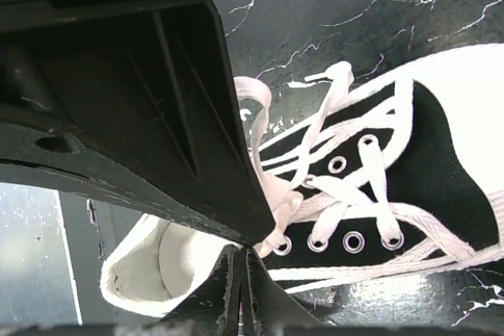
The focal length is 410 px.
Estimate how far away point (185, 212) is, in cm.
12.4
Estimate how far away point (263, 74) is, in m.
0.26
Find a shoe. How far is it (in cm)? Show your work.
Pixel: (435, 166)
Edge pixels: (403, 66), (429, 271)
Apparent size = sqrt((429 - 403)^2 + (271 - 66)^2) = 207 px
True size ≈ 8.7 cm
Distance = focal length * true size / apparent size = 410 * 8.7 / 207 = 17.2 cm
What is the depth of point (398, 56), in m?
0.21
